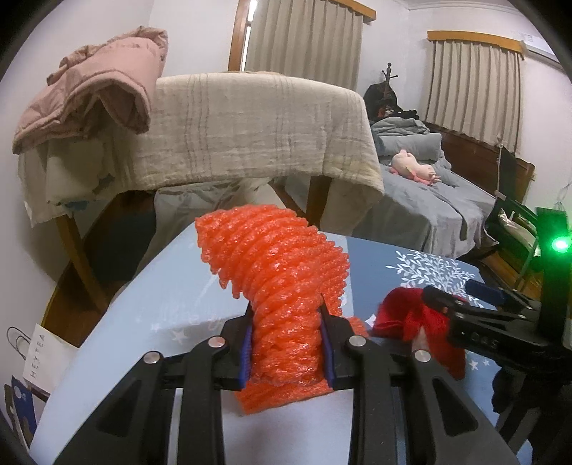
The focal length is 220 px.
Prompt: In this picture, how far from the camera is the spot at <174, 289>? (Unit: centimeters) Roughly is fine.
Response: 24 cm

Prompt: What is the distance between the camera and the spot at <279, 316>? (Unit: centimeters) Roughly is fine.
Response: 8 cm

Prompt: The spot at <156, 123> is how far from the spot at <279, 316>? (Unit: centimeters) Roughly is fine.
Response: 51 cm

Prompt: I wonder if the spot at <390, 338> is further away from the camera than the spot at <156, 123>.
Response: no

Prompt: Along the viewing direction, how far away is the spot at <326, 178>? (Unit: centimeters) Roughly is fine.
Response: 66 cm

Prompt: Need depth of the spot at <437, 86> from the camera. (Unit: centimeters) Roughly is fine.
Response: 182 cm

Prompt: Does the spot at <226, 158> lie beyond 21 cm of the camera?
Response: yes

